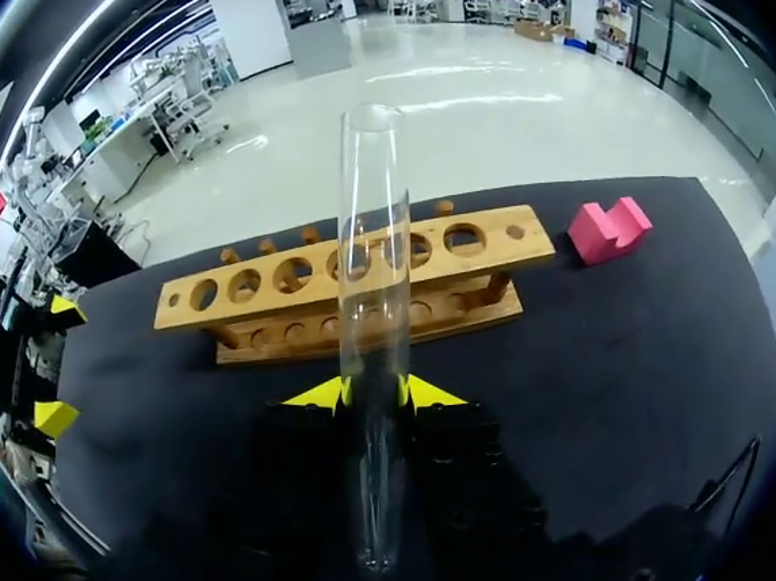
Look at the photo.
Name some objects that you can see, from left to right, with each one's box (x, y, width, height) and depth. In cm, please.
1. wooden test tube rack: [154, 202, 400, 162]; 13.4 cm
2. office chair: [164, 60, 65, 100]; 206.7 cm
3. pink plastic block: [569, 198, 84, 67]; 18.6 cm

